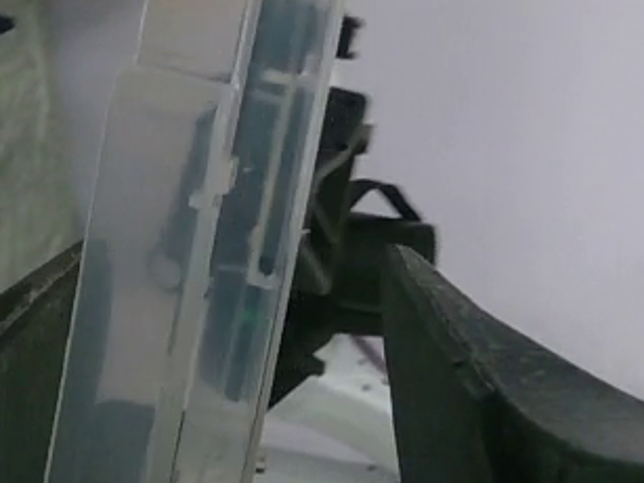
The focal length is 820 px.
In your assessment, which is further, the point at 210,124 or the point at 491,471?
the point at 210,124

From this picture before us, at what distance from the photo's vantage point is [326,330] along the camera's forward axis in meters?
0.491

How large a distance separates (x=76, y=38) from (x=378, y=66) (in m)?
0.314

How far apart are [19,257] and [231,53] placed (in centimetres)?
63.4

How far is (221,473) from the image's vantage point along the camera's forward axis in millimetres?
126

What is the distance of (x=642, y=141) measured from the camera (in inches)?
33.31

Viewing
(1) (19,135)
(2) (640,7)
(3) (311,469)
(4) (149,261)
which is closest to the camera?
(4) (149,261)

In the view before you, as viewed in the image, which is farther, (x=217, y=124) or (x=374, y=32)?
(x=374, y=32)

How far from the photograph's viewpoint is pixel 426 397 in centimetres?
11.7

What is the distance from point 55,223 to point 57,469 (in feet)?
2.305

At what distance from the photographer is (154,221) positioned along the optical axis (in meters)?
0.123

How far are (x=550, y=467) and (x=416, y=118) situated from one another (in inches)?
31.11

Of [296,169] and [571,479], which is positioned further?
[296,169]

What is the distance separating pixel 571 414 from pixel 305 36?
0.075 m

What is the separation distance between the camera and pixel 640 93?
32.58 inches

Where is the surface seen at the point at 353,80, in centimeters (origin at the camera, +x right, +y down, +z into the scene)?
(3.2, -16.4, 83.0)

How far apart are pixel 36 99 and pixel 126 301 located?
0.674 meters

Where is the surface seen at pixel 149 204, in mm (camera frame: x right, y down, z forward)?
(-26, -6, 123)

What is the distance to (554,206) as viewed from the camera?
0.871m

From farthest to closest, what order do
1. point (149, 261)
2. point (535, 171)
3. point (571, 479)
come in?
1. point (535, 171)
2. point (149, 261)
3. point (571, 479)

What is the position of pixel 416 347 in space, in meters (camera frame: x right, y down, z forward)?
(0.014, 0.015, 0.122)

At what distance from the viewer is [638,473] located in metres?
0.050

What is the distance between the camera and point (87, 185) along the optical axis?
0.869m
